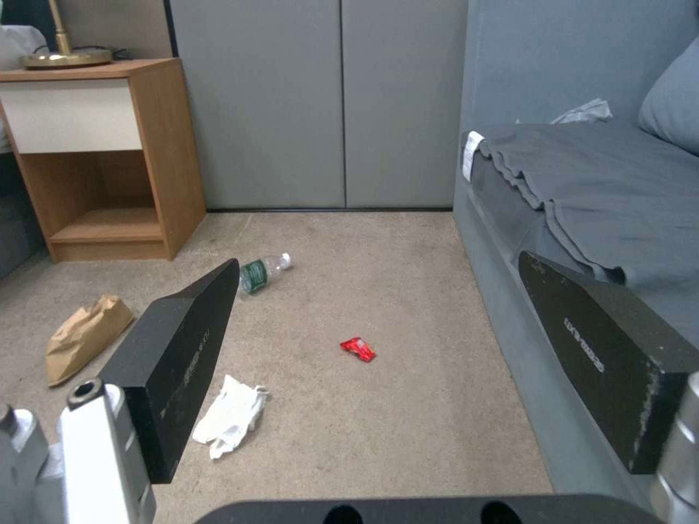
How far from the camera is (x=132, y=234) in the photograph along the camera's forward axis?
1100 millimetres

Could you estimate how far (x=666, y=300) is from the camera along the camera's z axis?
0.36 meters

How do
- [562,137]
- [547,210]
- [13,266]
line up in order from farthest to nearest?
1. [13,266]
2. [562,137]
3. [547,210]

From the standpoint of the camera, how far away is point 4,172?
1037 mm

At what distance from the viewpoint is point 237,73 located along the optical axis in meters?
1.19

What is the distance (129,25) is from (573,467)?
1476 millimetres

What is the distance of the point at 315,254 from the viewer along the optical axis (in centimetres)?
110.5

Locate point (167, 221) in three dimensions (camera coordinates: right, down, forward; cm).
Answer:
(-56.8, -9.0, 108.8)

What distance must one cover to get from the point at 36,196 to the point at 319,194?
34.08 inches

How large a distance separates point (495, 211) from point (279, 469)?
545 mm

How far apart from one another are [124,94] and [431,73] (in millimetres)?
904

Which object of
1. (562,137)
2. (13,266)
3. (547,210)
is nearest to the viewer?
(547,210)

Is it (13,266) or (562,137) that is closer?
(562,137)

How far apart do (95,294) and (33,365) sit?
0.22 meters

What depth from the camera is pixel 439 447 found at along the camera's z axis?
2.030 feet

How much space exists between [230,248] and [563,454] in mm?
984

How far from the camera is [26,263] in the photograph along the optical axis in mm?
1097

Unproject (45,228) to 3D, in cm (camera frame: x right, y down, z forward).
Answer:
(-93.7, -7.4, 107.1)

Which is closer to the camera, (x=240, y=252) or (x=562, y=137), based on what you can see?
(x=562, y=137)

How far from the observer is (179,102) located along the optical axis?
1157 millimetres

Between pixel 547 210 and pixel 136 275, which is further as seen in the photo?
pixel 136 275

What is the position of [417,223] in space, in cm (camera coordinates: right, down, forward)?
(23.2, -9.9, 124.5)

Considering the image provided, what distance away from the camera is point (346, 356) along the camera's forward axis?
2.568 ft
